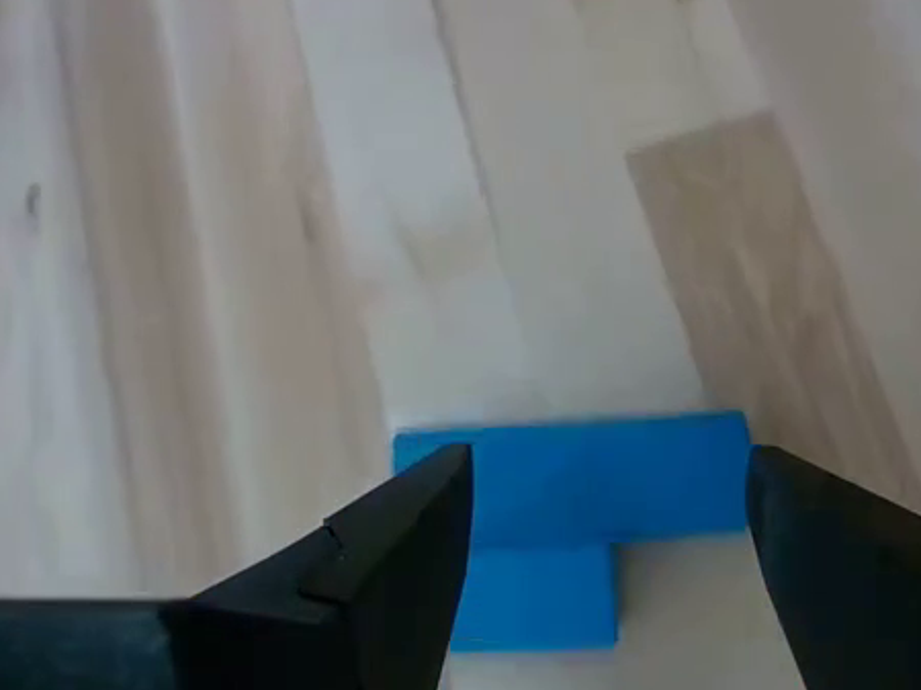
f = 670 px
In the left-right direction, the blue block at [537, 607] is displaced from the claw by 1.4 cm to the left.
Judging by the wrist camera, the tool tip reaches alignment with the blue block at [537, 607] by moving down.
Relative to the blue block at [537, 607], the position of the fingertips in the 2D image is higher.
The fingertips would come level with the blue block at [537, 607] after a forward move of 3.3 cm.
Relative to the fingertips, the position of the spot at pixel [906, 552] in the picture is lower.
